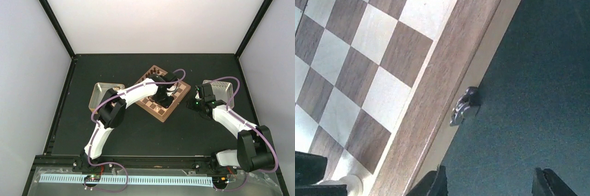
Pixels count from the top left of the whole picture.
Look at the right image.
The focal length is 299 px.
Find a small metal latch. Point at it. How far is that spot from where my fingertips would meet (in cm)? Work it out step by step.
Where the fingertips would meet: at (489, 185), depth: about 9.6 cm
Small metal latch: at (465, 106), depth: about 16.9 cm
Forward = object depth - fingertip depth = 16.9 - 9.6 = 7.3 cm
Right of the fingertips: about -1.2 cm
Down from the fingertips: about -1.9 cm
Distance = sqrt(forward^2 + right^2 + down^2) = sqrt(7.3^2 + (-1.2)^2 + (-1.9)^2) = 7.6 cm
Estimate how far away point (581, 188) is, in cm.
15.1
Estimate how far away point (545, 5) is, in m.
0.16
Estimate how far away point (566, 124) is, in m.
0.16
